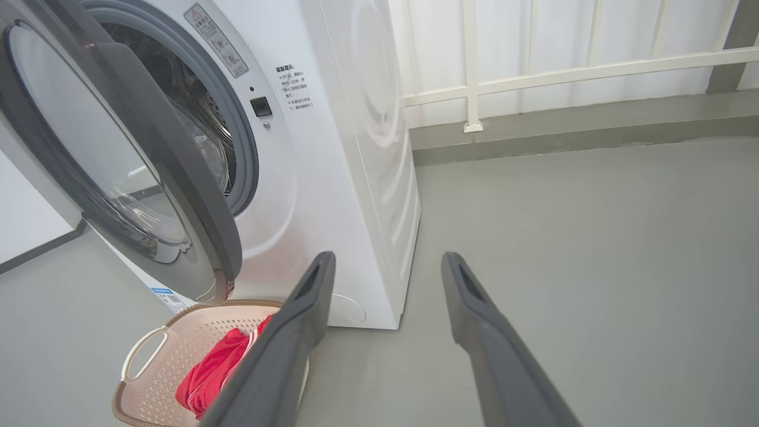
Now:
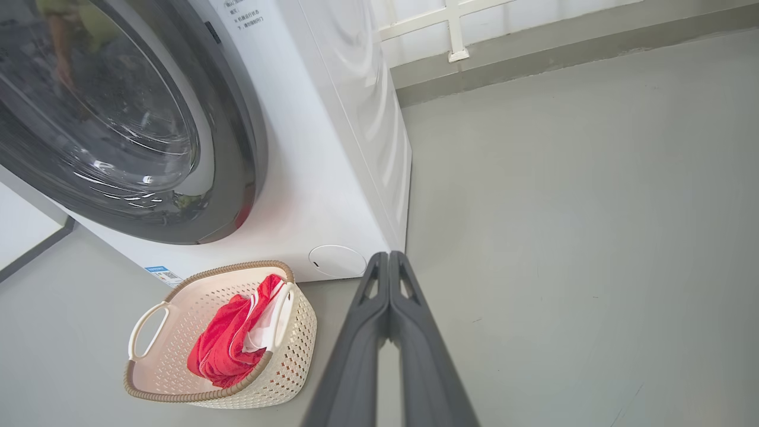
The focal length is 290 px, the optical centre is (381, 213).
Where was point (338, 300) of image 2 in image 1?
[335, 349]
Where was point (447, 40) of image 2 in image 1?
[464, 112]
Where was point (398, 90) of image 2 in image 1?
[415, 151]
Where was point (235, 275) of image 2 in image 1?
[238, 309]
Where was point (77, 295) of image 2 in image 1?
[75, 300]
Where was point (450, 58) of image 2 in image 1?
[466, 129]
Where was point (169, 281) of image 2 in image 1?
[171, 304]
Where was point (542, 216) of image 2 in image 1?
[539, 293]
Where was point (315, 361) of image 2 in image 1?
[301, 410]
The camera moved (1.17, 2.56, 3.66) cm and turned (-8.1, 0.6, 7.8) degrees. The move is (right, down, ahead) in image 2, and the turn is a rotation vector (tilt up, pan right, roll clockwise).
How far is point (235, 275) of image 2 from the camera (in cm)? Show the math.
Same point in image 1: (238, 309)
Lens distortion: small
Corrected for the turn = (238, 309) rotated by (8.1, -0.6, -7.8) degrees = (251, 284)
Shift in x = 251 - 235 = 16 px
Pixels from centre = 251 - 381 = -130 px
Depth = (focal length * move right - pixels from centre * move ahead) / shift = (290 * 1.17 - (-130) * 3.66) / 16 = (339.3 - (-475.8)) / 16 = 815.1 / 16 = 50.9 cm
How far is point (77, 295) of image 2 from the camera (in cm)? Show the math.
Same point in image 1: (75, 300)
Lens distortion: too large to triangulate
Depth: about 87.4 cm
